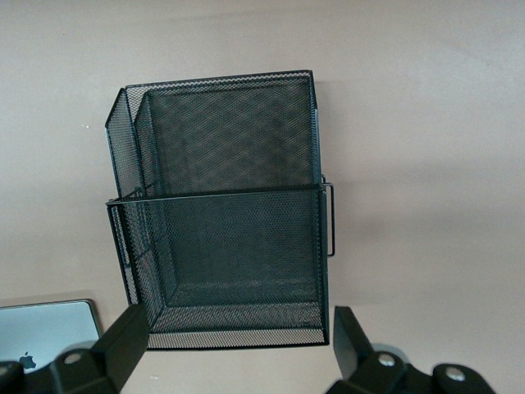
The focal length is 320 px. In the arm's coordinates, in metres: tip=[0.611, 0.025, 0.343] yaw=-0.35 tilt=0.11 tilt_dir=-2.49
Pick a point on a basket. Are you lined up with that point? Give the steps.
Basket: at (217, 213)
Where the gripper would land: (269, 190)
Offset right in the image ≈ -0.082 m
Offset up in the image ≈ -0.037 m
Image right, in the arm's axes = (cos(yaw), sin(yaw)) = (cos(-0.35), sin(-0.35)) = (0.939, -0.343)
Image up, in the arm's axes = (-sin(yaw), cos(yaw)) = (0.343, 0.939)
Move = offset right × image right + offset up × image up = -0.082 × (0.939, -0.343) + (-0.037) × (0.343, 0.939) = (-0.090, -0.007) m
Goal = tip + move = (0.611, 0.025) + (-0.090, -0.007) = (0.521, 0.018) m
Length of the move = √((-0.090)² + (-0.007)²) = 0.090 m
Lined up (within 0.02 m)? 0.090 ≥ 0.02, so no
